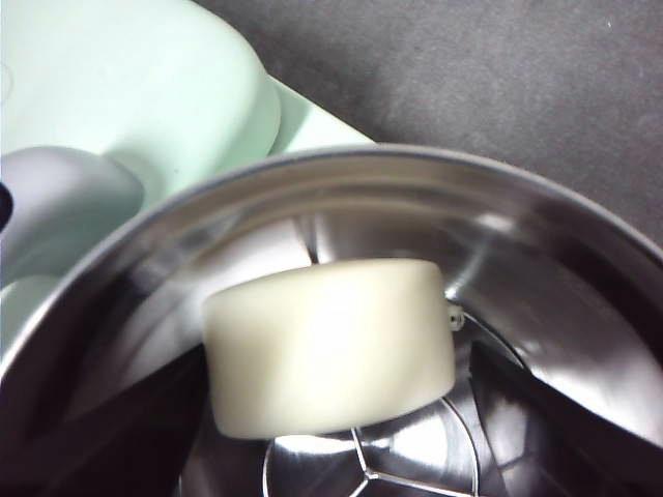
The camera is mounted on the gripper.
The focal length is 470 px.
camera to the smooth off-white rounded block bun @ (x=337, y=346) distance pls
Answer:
9.7cm
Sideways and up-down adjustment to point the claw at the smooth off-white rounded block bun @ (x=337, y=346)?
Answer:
left: 0.2cm / up: 1.8cm
